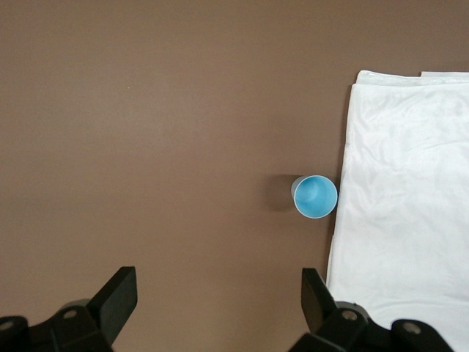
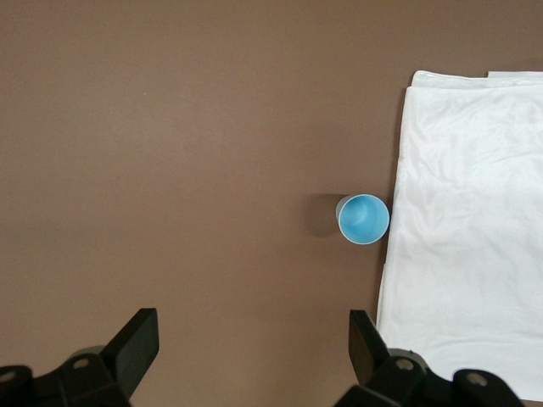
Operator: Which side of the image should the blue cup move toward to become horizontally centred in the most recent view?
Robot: left
